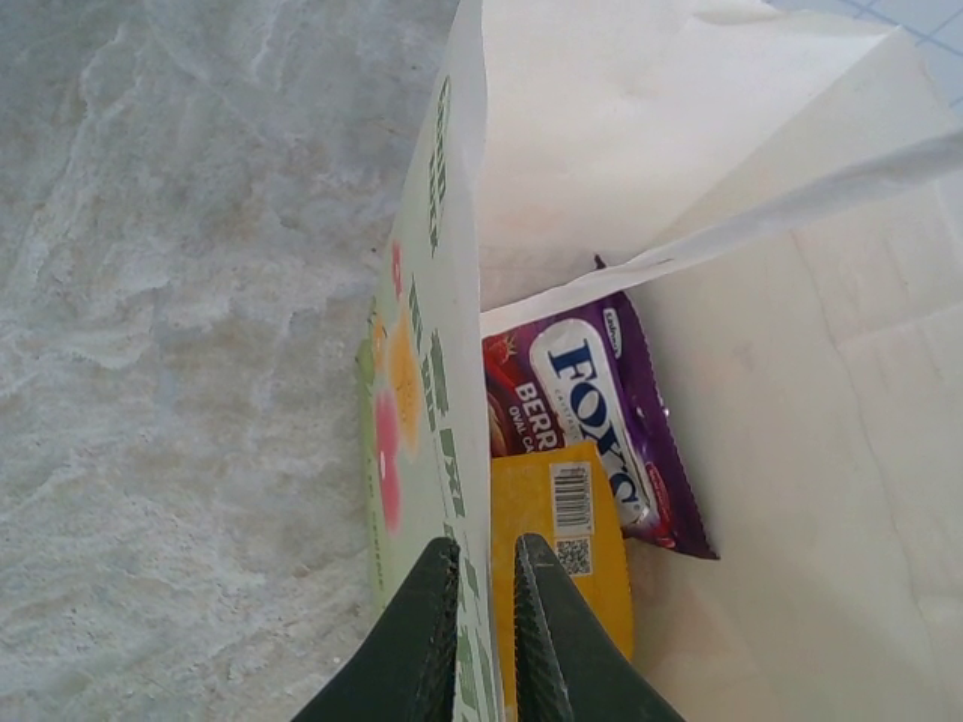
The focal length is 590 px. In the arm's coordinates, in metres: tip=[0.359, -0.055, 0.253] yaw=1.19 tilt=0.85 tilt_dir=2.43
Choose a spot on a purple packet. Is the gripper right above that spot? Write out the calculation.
Purple packet: at (569, 376)
Going straight down, the gripper lands at: (329, 560)
Error right in the picture ≈ 0.089 m
Error up in the picture ≈ 0.079 m
Picture right, in the arm's axes = (cos(yaw), sin(yaw)) = (cos(1.19), sin(1.19)) = (0.372, 0.928)
Picture up, in the arm's axes = (-sin(yaw), cos(yaw)) = (-0.928, 0.372)
Move = error right × picture right + error up × picture up = 0.089 × (0.372, 0.928) + 0.079 × (-0.928, 0.372) = (-0.040, 0.112) m
New position = tip + move = (0.359, -0.055) + (-0.040, 0.112) = (0.319, 0.057) m
Distance to move = √((-0.040)² + 0.112²) = 0.119 m
Lined up (within 0.02 m)? 0.119 ≥ 0.02, so no
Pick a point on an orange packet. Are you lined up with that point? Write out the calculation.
Orange packet: at (552, 495)
Going straight down, the gripper lands at: (329, 560)
Error right in the picture ≈ 0.076 m
Error up in the picture ≈ 0.025 m
Picture right, in the arm's axes = (cos(yaw), sin(yaw)) = (cos(1.19), sin(1.19)) = (0.372, 0.928)
Picture up, in the arm's axes = (-sin(yaw), cos(yaw)) = (-0.928, 0.372)
Move = error right × picture right + error up × picture up = 0.076 × (0.372, 0.928) + 0.025 × (-0.928, 0.372) = (0.005, 0.080) m
New position = tip + move = (0.359, -0.055) + (0.005, 0.080) = (0.364, 0.025) m
Distance to move = √(0.005² + 0.080²) = 0.080 m
Lined up (within 0.02 m)? 0.080 ≥ 0.02, so no
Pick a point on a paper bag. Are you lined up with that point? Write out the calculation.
Paper bag: at (647, 134)
Going straight down, the gripper lands at: (329, 560)
Error right in the picture ≈ 0.064 m
Error up in the picture ≈ 0.124 m
Picture right, in the arm's axes = (cos(yaw), sin(yaw)) = (cos(1.19), sin(1.19)) = (0.372, 0.928)
Picture up, in the arm's axes = (-sin(yaw), cos(yaw)) = (-0.928, 0.372)
Move = error right × picture right + error up × picture up = 0.064 × (0.372, 0.928) + 0.124 × (-0.928, 0.372) = (-0.091, 0.106) m
New position = tip + move = (0.359, -0.055) + (-0.091, 0.106) = (0.268, 0.051) m
Distance to move = √((-0.091)² + 0.106²) = 0.140 m
Lined up (within 0.02 m)? 0.140 ≥ 0.02, so no
